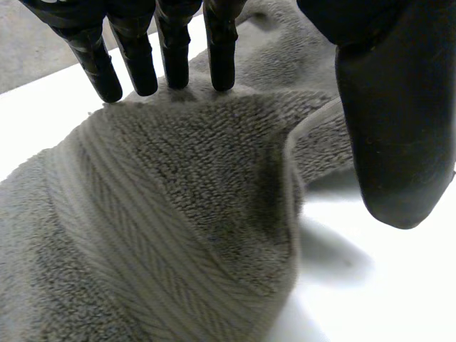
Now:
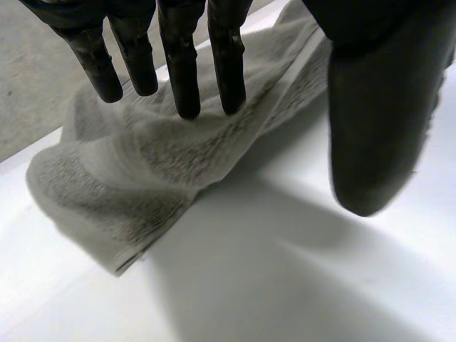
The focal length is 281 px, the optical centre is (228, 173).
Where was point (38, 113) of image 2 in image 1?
[21, 60]
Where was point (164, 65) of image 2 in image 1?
[153, 34]
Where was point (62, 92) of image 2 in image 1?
[48, 43]
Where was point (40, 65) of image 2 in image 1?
[28, 11]
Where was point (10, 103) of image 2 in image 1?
out of view
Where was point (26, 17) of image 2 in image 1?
out of view
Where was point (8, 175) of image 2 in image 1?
out of view
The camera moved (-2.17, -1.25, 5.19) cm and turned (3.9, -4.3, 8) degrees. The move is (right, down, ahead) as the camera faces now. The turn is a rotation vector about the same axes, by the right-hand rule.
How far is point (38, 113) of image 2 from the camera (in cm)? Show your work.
In image 1: (21, 60)
Lens distortion: small
With the camera's turn undone = (21, 60) rotated by (-3.9, 4.3, -8) degrees = (44, 113)
Shift in x = 44 - 38 = 6 px, too small to triangulate
Estimated depth: about 58.0 cm
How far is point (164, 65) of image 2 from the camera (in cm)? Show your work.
In image 1: (153, 34)
Lens distortion: small
With the camera's turn undone = (153, 34) rotated by (-3.9, 4.3, -8) degrees = (161, 69)
Shift in y = 69 - 65 = 4 px, too small to triangulate
Estimated depth: about 68.7 cm
